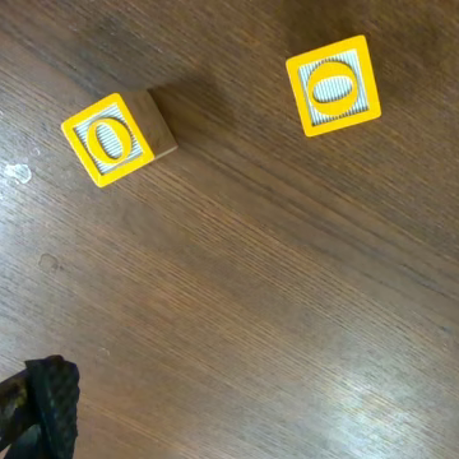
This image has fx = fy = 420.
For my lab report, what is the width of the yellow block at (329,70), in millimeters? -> It's about 30 mm across.
